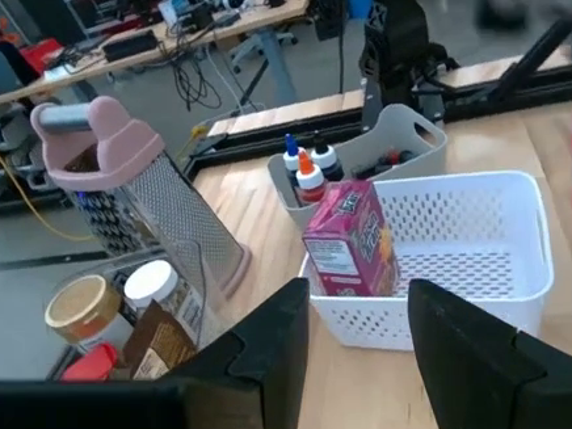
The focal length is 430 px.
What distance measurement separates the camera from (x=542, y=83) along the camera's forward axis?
0.587 m

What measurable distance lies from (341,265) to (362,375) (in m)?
0.103

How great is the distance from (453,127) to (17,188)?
2.911 meters

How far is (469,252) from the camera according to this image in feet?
1.382

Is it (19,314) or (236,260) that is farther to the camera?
(19,314)

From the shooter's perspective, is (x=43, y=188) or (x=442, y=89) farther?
(x=43, y=188)

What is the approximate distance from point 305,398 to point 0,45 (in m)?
2.607

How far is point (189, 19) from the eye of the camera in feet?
6.819

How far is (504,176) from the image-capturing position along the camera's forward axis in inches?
14.59

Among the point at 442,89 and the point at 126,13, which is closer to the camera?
the point at 442,89

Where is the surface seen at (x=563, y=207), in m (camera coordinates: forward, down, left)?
(0.423, -0.007, -0.293)

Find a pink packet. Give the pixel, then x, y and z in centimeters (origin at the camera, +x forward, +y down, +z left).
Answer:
(352, 243), at (32.3, 2.2, -5.1)

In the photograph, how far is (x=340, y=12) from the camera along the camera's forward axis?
205.8 centimetres

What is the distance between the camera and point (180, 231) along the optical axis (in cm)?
44.8

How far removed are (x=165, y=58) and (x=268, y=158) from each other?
5.143 feet

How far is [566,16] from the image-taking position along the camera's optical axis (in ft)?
0.723

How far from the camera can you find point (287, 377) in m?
0.077

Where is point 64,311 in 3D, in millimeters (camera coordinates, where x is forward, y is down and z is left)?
(385, 85, 192)
